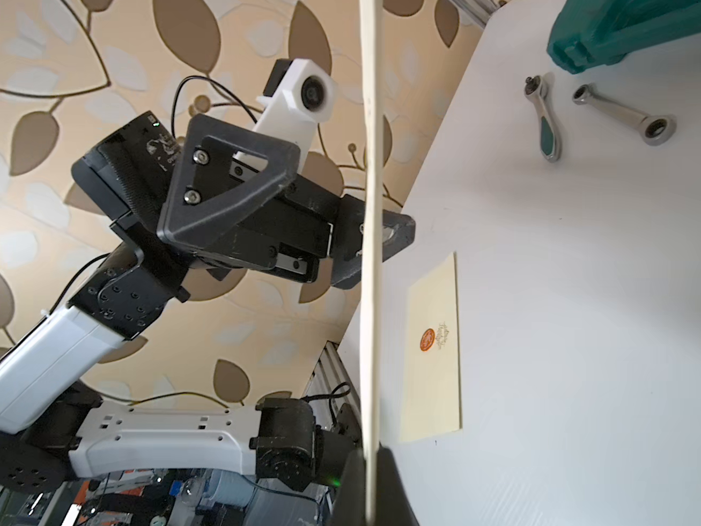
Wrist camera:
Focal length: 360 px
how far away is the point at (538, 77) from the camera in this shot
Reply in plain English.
It's 45 cm away.
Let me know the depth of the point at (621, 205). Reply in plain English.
Somewhere near 29 cm.
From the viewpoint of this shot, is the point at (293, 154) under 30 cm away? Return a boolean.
true
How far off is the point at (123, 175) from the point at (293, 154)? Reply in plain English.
Looks like 17 cm.
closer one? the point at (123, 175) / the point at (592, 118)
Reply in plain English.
It looks like the point at (123, 175) is nearer.
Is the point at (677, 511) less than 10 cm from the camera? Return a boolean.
false
